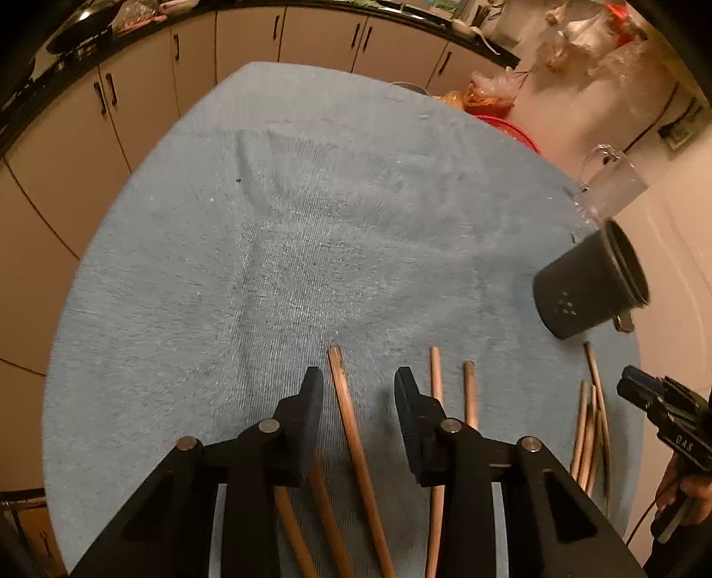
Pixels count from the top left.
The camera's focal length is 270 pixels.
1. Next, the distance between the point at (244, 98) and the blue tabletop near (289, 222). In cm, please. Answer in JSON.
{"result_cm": 23.7}
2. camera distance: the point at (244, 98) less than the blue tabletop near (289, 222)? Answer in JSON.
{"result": false}
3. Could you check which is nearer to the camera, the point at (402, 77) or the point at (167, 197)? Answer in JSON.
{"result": "point at (167, 197)"}
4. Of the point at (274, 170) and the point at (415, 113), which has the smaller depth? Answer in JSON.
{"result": "point at (274, 170)"}
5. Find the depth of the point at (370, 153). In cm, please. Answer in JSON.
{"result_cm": 26.3}
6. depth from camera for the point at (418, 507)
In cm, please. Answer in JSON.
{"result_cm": 15.1}
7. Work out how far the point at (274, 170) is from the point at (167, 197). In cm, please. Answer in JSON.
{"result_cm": 10.3}
